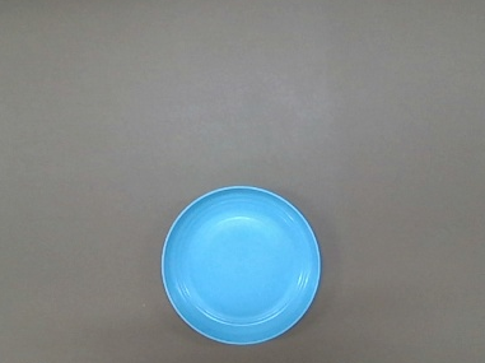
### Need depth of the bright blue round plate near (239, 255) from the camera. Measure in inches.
Depth: 24.8 in.

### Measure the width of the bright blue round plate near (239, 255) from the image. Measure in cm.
It's about 19.6 cm across.

